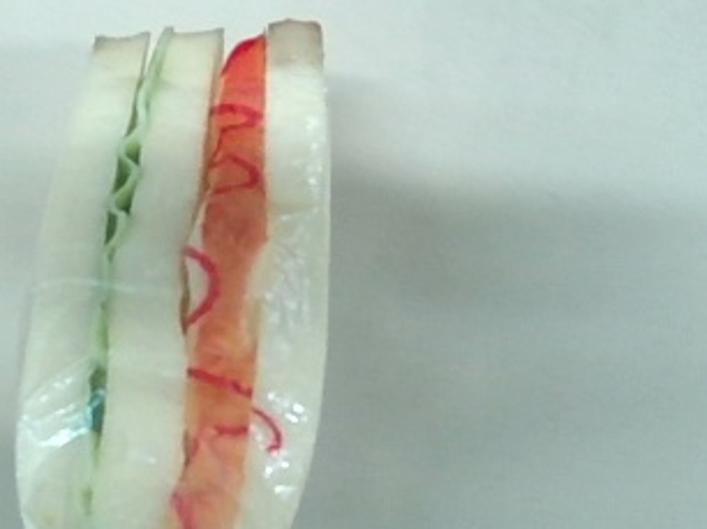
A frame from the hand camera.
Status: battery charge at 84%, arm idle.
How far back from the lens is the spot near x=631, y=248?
The camera is 10.4 in from the spot near x=631, y=248.
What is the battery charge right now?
The battery charge is 84%.
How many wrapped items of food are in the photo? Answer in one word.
One
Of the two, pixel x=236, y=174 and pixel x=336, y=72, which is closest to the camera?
The nearer one is pixel x=236, y=174.
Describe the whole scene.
A sandwich in clear plastic wrap is on the left side, with slices of white bread around a green layer and an orange-red layer with thin red strands. The rest of the view is a plain, pale grey surface with a soft shadow to the right of the sandwich.
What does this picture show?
It shows a layered white-bread sandwich in clear plastic wrap against a plain pale grey surface.
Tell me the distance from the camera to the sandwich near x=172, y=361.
Around 4.9 in.
